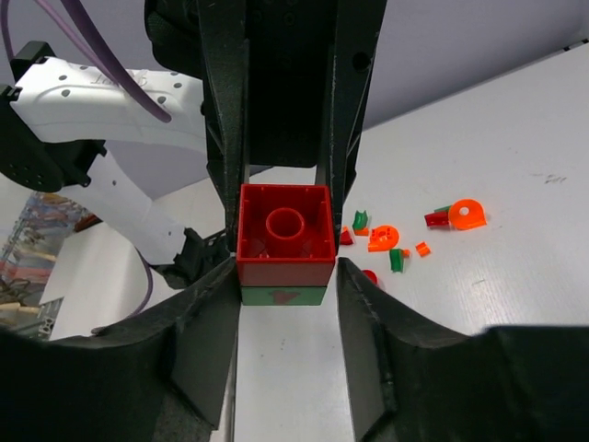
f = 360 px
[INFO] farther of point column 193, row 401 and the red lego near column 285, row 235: The red lego near column 285, row 235.
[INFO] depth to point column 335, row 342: 0.52 m.
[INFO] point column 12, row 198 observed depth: 2.09 m.
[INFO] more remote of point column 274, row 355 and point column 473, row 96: Point column 473, row 96.
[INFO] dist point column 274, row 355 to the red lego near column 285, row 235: 0.47 m.
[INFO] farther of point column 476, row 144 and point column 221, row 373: Point column 476, row 144.
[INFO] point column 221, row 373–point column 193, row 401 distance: 0.03 m.
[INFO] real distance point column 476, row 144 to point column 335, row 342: 0.40 m.
